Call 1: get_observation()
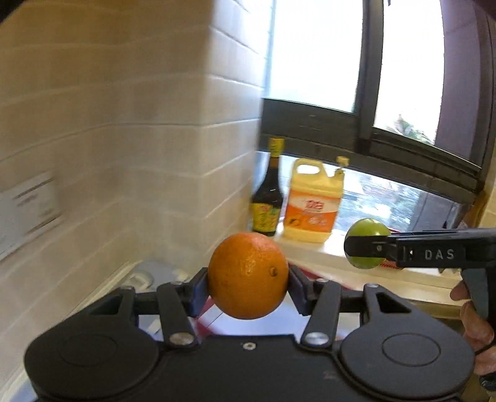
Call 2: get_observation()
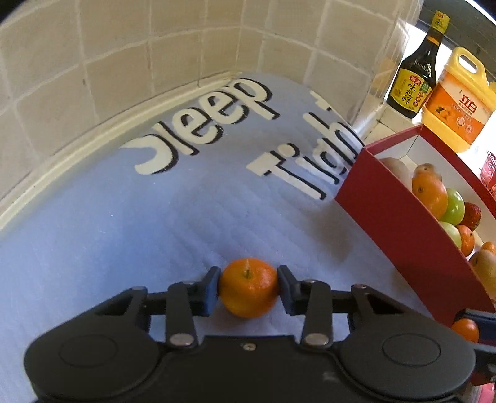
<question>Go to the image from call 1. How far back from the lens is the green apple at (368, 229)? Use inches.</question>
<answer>8 in</answer>
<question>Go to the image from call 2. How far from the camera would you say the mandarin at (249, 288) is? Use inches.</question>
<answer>5 in</answer>
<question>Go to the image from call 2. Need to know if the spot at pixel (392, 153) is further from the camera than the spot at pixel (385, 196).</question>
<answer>Yes</answer>
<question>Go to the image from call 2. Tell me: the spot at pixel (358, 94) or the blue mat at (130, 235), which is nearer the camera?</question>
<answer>The blue mat at (130, 235)</answer>
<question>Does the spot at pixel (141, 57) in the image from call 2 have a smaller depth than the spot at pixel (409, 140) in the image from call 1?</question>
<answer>Yes</answer>
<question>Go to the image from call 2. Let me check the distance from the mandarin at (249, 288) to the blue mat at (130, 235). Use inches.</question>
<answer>4 in</answer>
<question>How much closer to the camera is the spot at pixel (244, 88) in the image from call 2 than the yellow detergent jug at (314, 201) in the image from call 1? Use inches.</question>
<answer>13 in</answer>
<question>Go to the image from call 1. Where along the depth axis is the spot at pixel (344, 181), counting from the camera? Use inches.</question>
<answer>24 in</answer>
